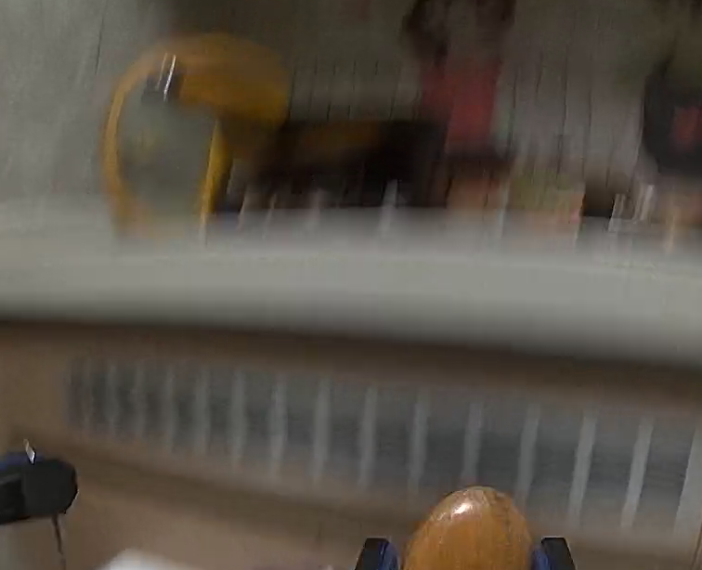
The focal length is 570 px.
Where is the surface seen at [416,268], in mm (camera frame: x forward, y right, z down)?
(343, 39, -10)

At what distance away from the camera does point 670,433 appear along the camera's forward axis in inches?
12.09

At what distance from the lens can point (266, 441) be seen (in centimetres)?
42.8

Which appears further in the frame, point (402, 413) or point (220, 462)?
point (220, 462)

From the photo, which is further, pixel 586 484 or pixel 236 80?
pixel 236 80

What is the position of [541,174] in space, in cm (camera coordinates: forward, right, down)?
(85.7, 29.0, -18.1)

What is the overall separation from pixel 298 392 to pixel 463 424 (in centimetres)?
12.4

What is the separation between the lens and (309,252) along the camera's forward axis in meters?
0.370

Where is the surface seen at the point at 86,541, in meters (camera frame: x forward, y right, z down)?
(0.551, -0.312, 0.265)

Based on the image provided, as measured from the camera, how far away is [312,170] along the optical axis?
0.654m

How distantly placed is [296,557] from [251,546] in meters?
0.046

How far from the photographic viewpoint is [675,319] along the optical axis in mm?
283

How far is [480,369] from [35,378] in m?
0.473

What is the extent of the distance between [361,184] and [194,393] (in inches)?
12.76

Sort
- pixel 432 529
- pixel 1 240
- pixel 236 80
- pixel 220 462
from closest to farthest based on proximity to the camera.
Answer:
pixel 432 529, pixel 220 462, pixel 236 80, pixel 1 240

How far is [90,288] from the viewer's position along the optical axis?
1.514ft

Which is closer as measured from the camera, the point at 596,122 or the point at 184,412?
the point at 184,412

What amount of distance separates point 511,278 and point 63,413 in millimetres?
465

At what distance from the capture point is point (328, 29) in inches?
38.80

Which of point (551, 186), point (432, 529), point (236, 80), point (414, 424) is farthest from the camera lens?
point (551, 186)

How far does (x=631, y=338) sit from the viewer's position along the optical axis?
29.4cm

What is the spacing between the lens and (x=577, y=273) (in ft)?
0.996

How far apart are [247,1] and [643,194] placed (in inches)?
32.63
